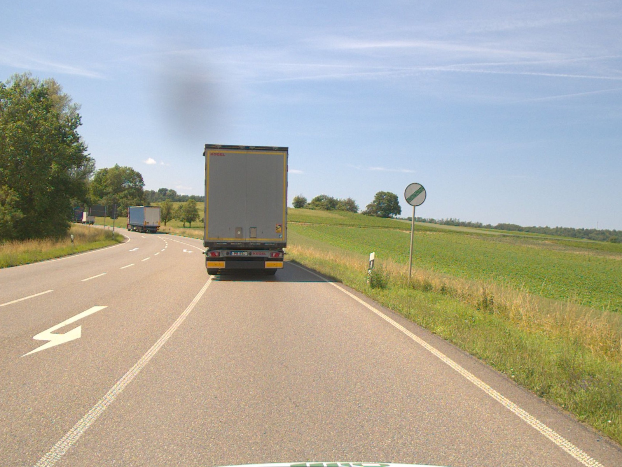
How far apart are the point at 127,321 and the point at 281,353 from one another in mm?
3747

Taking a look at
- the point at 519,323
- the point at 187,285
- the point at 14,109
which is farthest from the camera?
the point at 14,109

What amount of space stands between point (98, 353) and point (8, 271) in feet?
51.7

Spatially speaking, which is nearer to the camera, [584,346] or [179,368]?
[179,368]

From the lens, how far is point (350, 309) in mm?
12607

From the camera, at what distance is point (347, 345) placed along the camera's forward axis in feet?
28.2

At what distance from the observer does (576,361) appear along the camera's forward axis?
634cm

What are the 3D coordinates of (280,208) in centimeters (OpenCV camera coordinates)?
(-91, -71, 1886)

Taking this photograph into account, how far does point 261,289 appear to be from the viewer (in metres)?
16.8

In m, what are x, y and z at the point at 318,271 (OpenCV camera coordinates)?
(0.30, 1.42, 24.66)

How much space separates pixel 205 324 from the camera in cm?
1020

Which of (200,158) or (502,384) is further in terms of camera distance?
(200,158)

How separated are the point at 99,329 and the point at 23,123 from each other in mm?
47581

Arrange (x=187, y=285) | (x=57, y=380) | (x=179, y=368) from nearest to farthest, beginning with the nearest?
(x=57, y=380) < (x=179, y=368) < (x=187, y=285)

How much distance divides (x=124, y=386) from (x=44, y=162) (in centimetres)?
5034

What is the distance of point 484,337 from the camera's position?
29.0ft

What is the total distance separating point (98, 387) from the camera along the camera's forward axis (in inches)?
242

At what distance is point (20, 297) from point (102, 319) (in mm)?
4134

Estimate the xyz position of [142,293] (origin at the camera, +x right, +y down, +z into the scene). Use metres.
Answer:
(-4.05, 1.37, 15.03)

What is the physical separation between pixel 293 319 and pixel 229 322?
3.80 ft

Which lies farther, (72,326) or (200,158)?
(200,158)

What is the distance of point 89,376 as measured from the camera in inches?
256

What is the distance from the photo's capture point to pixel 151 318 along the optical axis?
1087 centimetres
